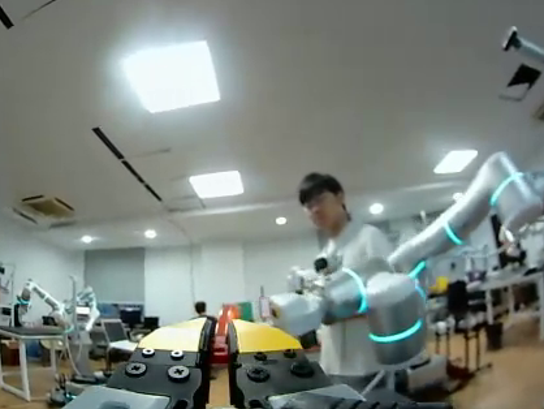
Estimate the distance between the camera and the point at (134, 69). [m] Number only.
1.54
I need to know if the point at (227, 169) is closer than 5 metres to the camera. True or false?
true
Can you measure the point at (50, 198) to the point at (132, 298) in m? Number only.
2.74
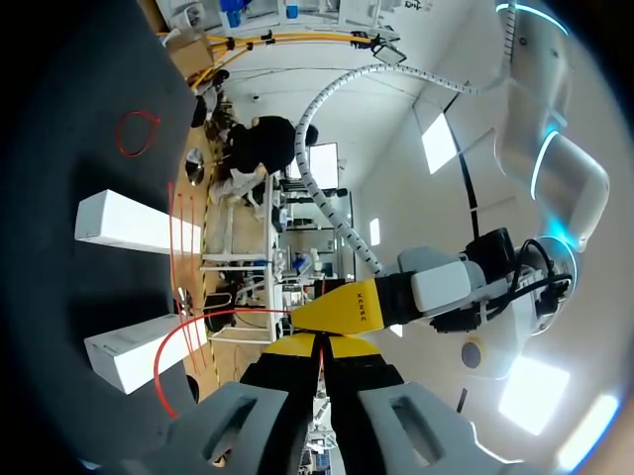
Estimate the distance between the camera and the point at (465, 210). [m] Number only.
1.72
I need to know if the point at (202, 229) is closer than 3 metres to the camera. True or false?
true
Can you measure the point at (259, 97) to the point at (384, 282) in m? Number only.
2.99
